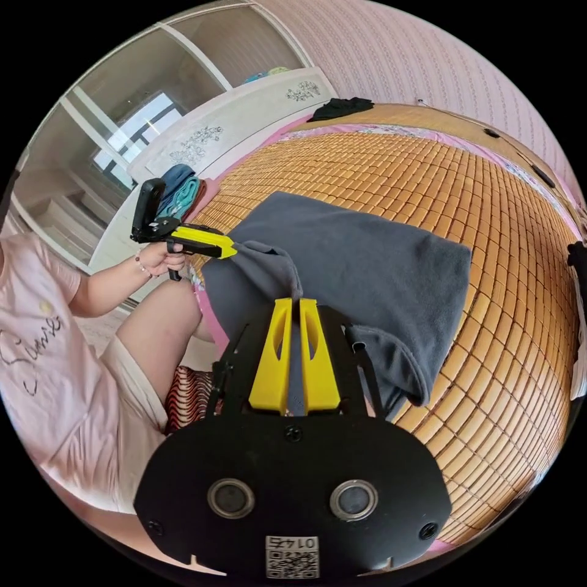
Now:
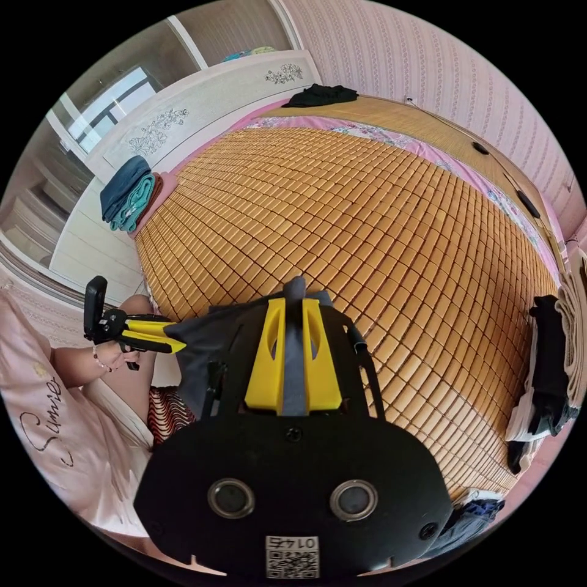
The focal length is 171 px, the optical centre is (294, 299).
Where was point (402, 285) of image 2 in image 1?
[451, 231]
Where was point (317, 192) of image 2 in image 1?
[354, 174]
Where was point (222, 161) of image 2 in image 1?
[260, 166]
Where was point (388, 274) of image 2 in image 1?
[434, 224]
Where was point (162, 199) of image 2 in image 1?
[206, 201]
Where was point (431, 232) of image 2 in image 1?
[464, 192]
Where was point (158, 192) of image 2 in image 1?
[202, 194]
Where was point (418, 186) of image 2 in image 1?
[443, 162]
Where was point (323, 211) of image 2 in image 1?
[363, 186]
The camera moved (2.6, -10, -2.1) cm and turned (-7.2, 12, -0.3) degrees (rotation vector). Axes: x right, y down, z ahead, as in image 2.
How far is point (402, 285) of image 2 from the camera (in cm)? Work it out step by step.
In image 1: (451, 231)
Lens distortion: too large to triangulate
Depth ≈ 22.8 cm
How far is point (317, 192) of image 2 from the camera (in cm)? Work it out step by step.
In image 1: (354, 174)
Lens distortion: too large to triangulate
Depth ≈ 32.7 cm
